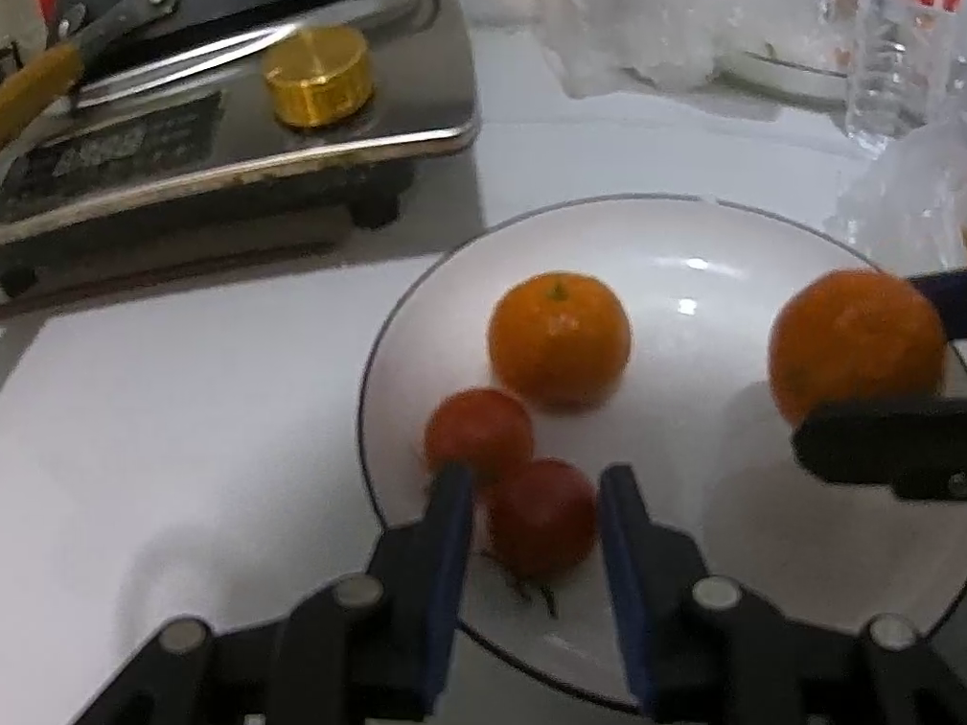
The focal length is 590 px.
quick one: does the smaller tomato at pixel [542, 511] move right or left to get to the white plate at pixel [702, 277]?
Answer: right
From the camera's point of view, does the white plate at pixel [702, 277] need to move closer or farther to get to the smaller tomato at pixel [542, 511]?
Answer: closer
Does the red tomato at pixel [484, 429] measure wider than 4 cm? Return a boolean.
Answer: false
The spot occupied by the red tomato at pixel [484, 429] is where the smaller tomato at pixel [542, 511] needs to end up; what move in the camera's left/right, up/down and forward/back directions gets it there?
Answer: left by 1.4 cm, up by 1.5 cm and forward by 1.7 cm
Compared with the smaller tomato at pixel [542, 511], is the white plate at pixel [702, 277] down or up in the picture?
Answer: up
